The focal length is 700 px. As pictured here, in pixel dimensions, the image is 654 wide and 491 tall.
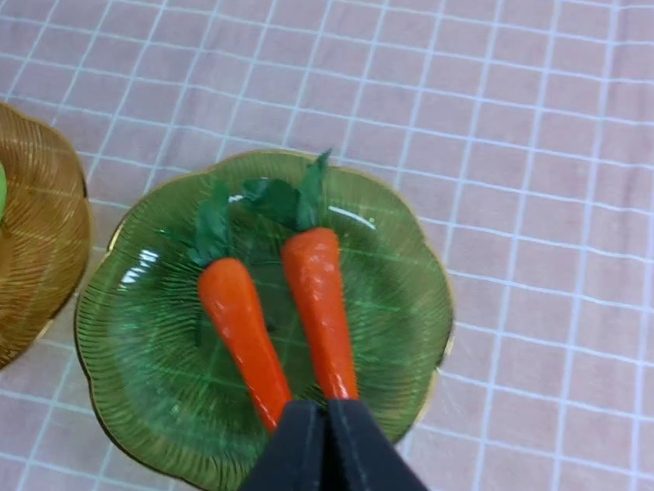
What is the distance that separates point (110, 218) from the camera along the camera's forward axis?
1.543 feet

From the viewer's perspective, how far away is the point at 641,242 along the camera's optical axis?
460 millimetres

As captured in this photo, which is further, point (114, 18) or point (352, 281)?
point (114, 18)

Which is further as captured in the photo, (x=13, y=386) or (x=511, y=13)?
(x=511, y=13)

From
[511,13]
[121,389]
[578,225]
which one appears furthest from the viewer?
[511,13]

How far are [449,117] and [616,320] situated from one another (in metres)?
0.178

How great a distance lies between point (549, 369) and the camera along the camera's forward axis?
421 mm

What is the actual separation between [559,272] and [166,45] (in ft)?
1.088

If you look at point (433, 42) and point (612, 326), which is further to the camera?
point (433, 42)

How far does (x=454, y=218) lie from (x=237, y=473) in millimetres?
216

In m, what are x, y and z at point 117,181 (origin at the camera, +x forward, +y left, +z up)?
(0.484, 0.145, 0.044)

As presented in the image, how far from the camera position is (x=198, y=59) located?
0.534 m

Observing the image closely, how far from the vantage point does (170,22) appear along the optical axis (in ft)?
1.807

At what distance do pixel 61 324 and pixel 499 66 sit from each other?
356 mm

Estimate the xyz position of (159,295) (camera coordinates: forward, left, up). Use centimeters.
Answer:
(43.0, 10.4, -3.1)

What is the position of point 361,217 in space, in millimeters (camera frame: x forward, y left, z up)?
(449, -22, 18)

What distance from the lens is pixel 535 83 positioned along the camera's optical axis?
52.0cm

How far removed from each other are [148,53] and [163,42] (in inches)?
0.58

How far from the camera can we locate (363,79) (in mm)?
523

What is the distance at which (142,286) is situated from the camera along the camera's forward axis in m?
0.429

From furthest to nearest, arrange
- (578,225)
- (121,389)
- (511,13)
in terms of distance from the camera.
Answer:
(511,13)
(578,225)
(121,389)

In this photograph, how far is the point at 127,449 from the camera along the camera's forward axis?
37.3 cm

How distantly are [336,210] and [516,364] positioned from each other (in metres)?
0.145
